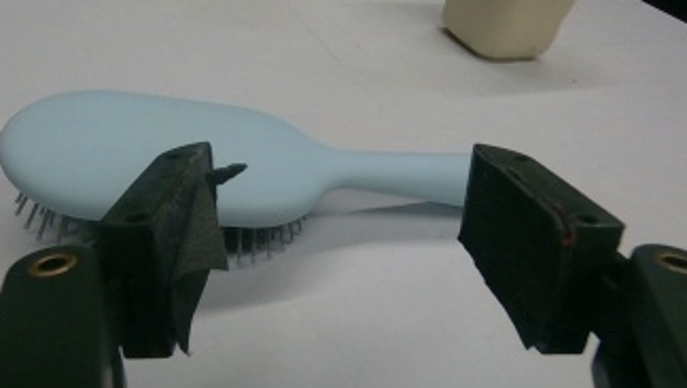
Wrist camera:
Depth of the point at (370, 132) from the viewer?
The point at (370, 132) sits about 277 mm away.

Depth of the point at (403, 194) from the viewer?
The point at (403, 194) sits about 214 mm away.

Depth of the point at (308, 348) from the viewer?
The point at (308, 348) sits about 163 mm away.

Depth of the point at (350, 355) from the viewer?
The point at (350, 355) sits about 165 mm away.

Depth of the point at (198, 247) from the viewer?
The point at (198, 247) sits about 97 mm away.

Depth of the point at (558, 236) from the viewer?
The point at (558, 236) sits about 81 mm away.

